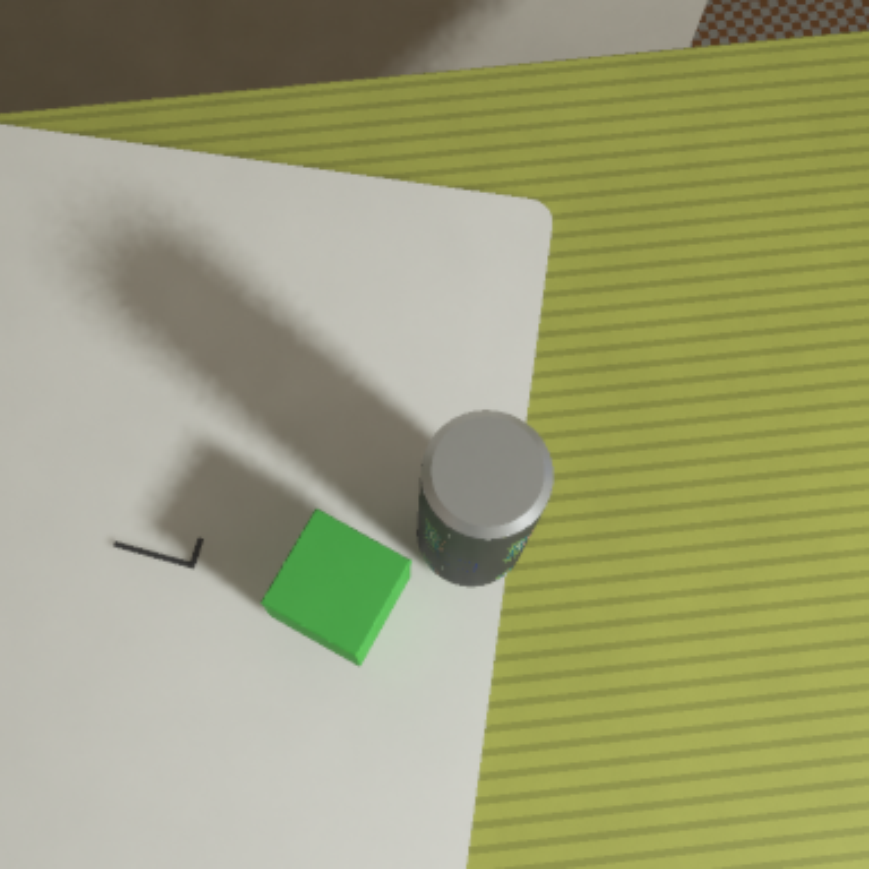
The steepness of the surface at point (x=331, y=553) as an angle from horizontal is 0°.
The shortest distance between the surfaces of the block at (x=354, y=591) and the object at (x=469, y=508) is 1.0 cm.
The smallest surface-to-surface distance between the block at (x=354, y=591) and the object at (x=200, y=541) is 4.4 cm.
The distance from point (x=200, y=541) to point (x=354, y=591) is 9.6 cm.
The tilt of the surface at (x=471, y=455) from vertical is 90°.
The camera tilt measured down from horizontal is 75°.
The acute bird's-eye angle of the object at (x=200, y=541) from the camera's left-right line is 15°.
